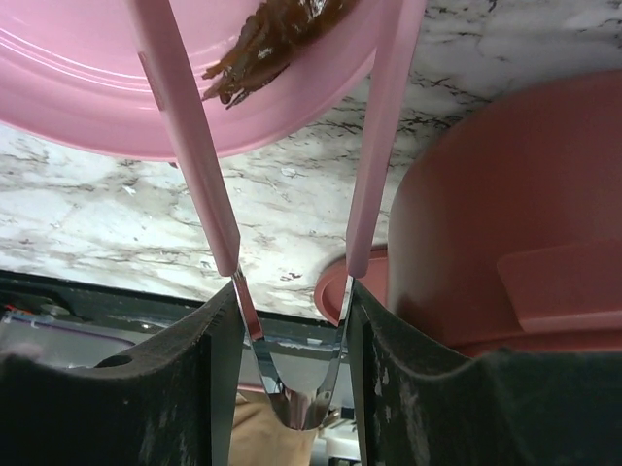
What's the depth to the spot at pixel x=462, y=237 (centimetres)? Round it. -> The spot at pixel x=462, y=237 sits about 11 cm away.
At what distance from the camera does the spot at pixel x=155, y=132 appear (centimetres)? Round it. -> 15 cm, roughly.
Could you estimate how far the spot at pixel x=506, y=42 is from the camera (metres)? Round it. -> I'd say 0.12 m.
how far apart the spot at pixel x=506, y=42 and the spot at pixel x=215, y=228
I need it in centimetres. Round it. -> It comes to 11 cm.
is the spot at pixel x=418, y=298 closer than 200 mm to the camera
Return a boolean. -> true
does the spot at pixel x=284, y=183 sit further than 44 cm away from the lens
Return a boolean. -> false
